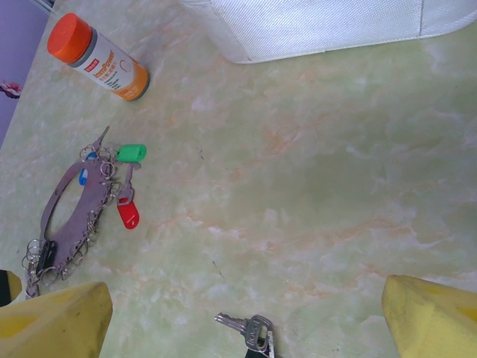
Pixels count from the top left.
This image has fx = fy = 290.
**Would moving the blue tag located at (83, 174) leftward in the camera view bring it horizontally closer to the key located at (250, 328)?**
no

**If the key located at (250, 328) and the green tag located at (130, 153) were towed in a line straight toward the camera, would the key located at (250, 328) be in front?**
yes

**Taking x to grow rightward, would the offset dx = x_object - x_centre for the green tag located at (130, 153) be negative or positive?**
negative

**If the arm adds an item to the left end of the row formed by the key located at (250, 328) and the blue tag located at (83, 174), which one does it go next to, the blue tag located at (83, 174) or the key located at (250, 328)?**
the blue tag

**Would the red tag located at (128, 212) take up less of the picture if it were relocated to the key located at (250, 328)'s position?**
no

